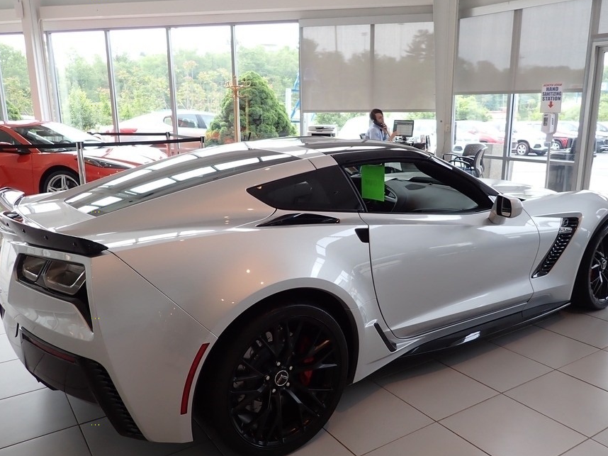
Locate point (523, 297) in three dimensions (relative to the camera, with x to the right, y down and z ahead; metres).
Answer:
(1.26, 0.40, 2.94)

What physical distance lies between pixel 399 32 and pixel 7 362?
8.61 m

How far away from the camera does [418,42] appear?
9.49 m

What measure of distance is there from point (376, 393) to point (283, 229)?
106 centimetres

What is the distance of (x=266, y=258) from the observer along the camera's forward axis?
76.9 inches

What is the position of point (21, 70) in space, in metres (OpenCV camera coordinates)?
(-6.31, -3.51, 11.73)

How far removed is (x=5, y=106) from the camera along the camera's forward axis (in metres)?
12.0

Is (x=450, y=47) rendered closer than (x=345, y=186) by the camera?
No

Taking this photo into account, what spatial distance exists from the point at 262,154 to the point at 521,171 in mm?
7206

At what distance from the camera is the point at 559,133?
7880 mm

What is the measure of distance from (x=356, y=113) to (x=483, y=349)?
7758mm

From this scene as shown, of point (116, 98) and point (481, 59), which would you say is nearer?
point (481, 59)

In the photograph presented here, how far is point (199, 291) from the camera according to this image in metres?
1.80

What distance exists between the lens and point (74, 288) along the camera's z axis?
175 cm

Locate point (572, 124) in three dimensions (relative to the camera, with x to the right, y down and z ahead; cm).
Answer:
(402, -155, 770)

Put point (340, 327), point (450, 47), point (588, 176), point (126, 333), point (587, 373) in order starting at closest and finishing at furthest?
1. point (126, 333)
2. point (340, 327)
3. point (587, 373)
4. point (588, 176)
5. point (450, 47)

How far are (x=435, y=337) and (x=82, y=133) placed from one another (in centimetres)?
673

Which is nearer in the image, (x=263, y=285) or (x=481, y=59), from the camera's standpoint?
(x=263, y=285)

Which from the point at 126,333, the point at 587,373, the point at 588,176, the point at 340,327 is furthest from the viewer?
the point at 588,176

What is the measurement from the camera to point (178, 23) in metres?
10.5

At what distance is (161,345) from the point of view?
5.74 feet

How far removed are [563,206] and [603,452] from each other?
1.53 meters

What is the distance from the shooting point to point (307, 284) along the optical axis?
2011 millimetres
